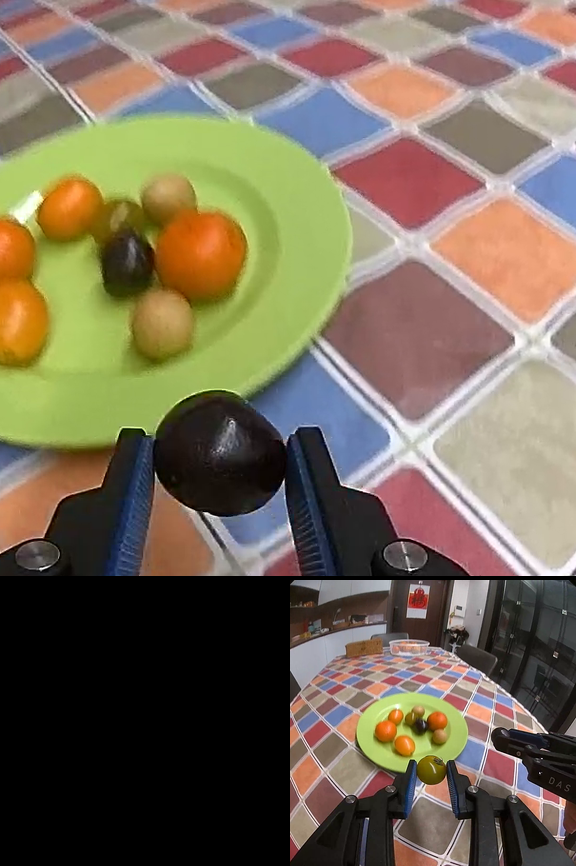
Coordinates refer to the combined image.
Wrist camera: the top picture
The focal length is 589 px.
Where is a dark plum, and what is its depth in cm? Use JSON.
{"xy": [221, 455], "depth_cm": 11.5}
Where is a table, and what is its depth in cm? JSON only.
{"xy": [545, 250], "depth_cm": 25.6}
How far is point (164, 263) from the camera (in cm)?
24.1
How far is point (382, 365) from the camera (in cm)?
22.4
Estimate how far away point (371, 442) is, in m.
0.201
